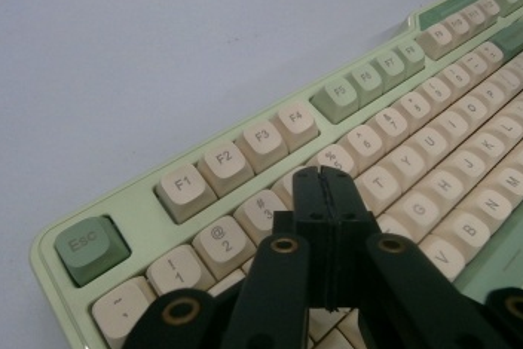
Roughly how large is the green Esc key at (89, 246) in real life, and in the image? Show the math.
Physical size ≈ 1.9 cm
Opposite edges: (76, 225), (105, 271)
Size in pixels = √((105 − 76)² + (271 − 225)²) = 54 px
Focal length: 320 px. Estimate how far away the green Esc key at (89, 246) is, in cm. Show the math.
Depth = focal length × physical size / size in pixels = 320 × 1.9 / 54 = 11.3 cm
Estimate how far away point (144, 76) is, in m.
0.207
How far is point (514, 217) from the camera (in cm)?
14.1
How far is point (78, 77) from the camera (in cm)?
20.2
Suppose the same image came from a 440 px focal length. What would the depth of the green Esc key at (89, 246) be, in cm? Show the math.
Depth = focal length × physical size / size in pixels = 440 × 1.9 / 54 = 15.5 cm
